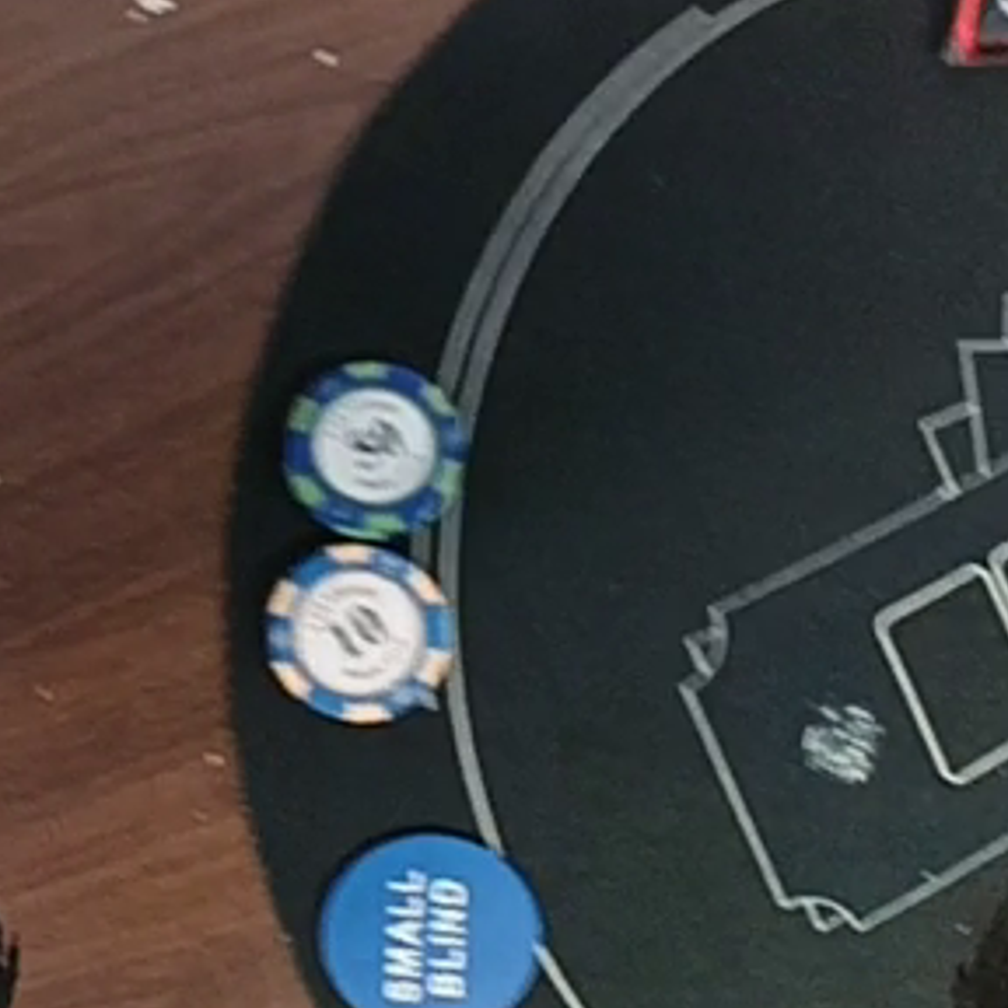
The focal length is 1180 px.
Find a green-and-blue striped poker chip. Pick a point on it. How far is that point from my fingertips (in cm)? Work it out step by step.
Where the fingertips would meet: at (483, 963), depth ~ 9.3 cm
Green-and-blue striped poker chip: at (376, 432), depth ~ 27.2 cm
Forward = object depth - fingertip depth = 27.2 - 9.3 = 17.9 cm
Right of the fingertips ~ -2.3 cm
Down from the fingertips ~ -3.5 cm
Total distance = sqrt(forward**2 + right**2 + down**2) = sqrt(17.9**2 + (-2.3)**2 + (-3.5)**2) = 18.4 cm
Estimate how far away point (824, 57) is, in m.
0.317
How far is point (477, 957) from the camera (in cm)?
24.1
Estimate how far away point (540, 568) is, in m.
0.273
